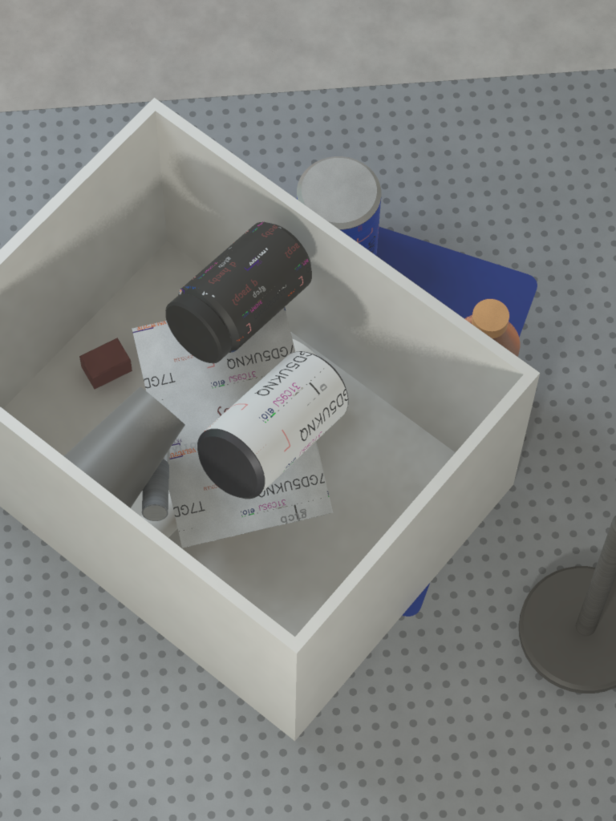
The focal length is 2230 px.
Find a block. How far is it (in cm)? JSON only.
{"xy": [106, 363], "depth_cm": 195.9}
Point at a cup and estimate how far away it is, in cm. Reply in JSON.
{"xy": [127, 446], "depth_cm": 175.1}
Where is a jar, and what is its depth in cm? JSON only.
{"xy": [239, 292], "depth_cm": 176.5}
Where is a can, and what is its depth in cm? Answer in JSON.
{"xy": [273, 425], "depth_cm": 173.3}
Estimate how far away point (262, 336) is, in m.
1.839
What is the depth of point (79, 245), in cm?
188.5
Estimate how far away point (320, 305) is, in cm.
191.3
